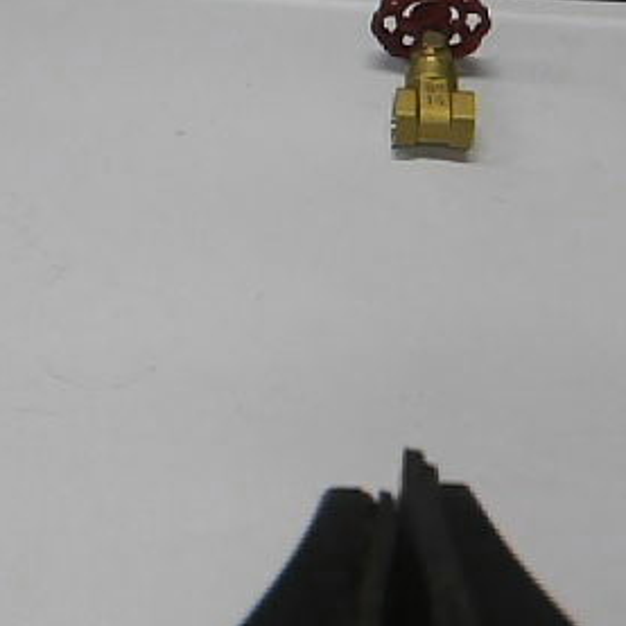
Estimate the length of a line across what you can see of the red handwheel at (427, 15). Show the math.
Physical size: about 5.0 cm
Edge pixels: (374, 15), (489, 15)
Size in pixels = 489 - 374 = 115 px
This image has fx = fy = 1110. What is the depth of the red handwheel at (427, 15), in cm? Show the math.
Depth = focal length * physical size / size in pixels = 1110 * 5.0 / 115 = 48.3 cm
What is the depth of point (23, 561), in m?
0.335
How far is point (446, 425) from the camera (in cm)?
37.9
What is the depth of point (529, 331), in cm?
41.0
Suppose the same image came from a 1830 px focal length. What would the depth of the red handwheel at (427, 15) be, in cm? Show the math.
Depth = focal length * physical size / size in pixels = 1830 * 5.0 / 115 = 79.6 cm
